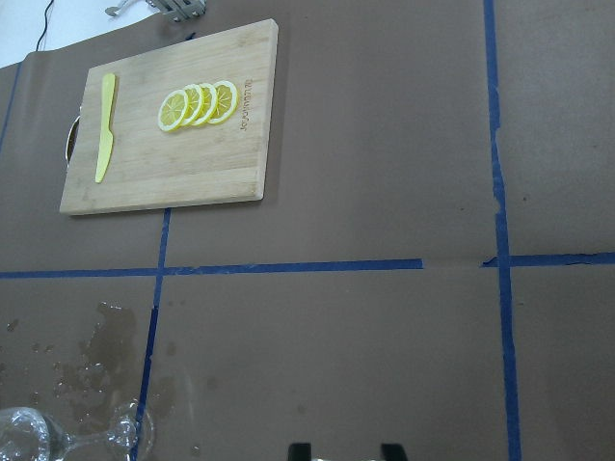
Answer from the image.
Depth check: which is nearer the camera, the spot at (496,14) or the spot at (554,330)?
spot at (554,330)
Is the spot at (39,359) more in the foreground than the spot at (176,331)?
No.
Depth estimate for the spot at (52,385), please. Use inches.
23.0
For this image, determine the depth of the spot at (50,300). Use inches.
24.7
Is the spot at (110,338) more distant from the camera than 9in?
Yes.
